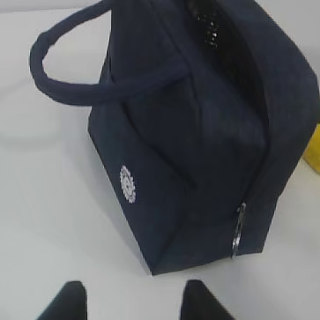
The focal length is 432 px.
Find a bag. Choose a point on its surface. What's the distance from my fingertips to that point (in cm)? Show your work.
Where the fingertips would meet: pixel (134, 311), depth ≈ 12.0 cm
Bag: pixel (197, 150), depth ≈ 29.6 cm
Forward = object depth − fingertip depth = 29.6 − 12.0 = 17.6 cm
Right of the fingertips ≈ 4.6 cm
Down from the fingertips ≈ -6.4 cm
Straight-line distance = √(forward² + right² + down²) = √(17.6² + 4.6² + (-6.4)²) = 19.3 cm
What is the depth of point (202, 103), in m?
0.287
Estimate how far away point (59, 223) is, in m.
0.430
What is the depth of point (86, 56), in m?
0.605
